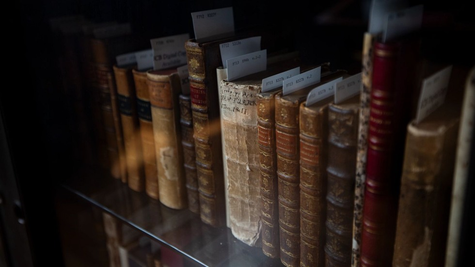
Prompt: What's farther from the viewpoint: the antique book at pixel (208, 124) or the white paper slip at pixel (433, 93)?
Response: The antique book

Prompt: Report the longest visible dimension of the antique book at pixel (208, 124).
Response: 21.6 cm

